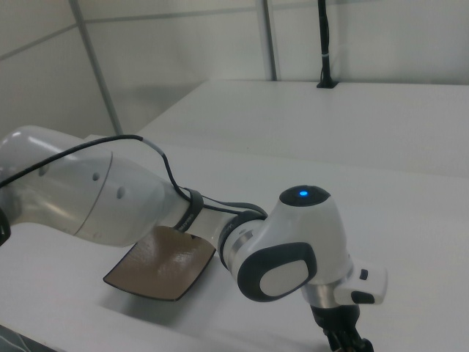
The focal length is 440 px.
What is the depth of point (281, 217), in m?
0.606
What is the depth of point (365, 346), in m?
0.669
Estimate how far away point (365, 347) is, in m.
0.669
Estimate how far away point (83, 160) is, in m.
0.488
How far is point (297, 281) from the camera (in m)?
0.602
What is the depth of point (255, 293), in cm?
60.1
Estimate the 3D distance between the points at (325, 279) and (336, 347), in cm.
23.8
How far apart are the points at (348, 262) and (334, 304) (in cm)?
6.6
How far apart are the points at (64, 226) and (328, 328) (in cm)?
42.8
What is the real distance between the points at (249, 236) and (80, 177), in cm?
25.1
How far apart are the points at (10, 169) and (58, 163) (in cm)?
4.7
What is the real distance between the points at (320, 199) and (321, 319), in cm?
21.0
